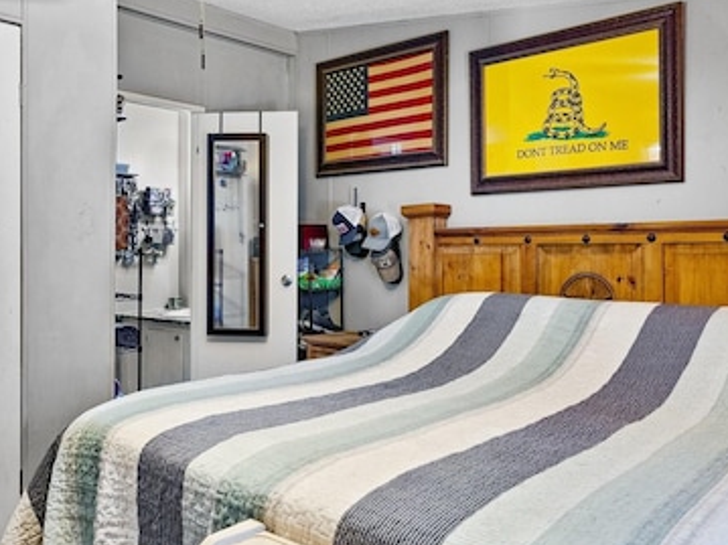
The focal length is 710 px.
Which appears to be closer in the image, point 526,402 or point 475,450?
point 475,450

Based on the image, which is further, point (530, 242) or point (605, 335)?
point (530, 242)

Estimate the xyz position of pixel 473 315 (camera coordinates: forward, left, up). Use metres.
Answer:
(2.90, -0.44, -0.17)

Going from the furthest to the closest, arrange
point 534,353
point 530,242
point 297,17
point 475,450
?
point 297,17 > point 530,242 > point 534,353 > point 475,450

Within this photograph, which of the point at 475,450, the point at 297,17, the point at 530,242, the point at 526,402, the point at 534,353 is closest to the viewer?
the point at 475,450

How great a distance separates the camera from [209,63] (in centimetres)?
385

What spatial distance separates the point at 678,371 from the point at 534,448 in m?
0.83

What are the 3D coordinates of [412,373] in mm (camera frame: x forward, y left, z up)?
(2575, -173, -356)

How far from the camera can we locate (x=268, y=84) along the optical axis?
416 centimetres

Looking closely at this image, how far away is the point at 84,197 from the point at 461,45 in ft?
6.54

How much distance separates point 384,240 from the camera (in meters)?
3.78

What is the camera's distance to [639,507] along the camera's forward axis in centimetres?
133

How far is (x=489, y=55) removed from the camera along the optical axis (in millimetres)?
3454

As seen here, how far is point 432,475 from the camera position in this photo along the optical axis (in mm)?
1513

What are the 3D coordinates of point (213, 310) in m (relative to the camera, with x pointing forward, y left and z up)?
(3.95, 0.83, -0.21)

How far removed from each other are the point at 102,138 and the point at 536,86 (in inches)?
77.7

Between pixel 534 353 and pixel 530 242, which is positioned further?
pixel 530 242

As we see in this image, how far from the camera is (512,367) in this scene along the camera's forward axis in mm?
2561

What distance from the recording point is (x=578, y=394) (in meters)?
2.27

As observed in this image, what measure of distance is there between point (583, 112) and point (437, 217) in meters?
0.85

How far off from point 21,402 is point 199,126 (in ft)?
5.92

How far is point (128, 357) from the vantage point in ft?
14.6

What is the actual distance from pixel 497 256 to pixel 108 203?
1738 mm
